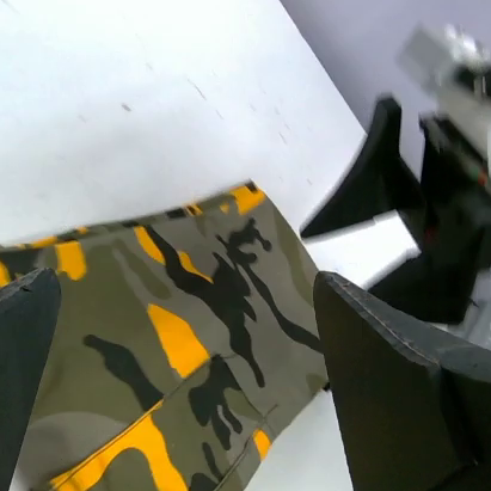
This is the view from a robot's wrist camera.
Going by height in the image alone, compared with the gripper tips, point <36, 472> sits lower.
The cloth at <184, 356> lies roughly 0.288 metres from the fingertips.
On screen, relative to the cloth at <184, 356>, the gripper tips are higher.
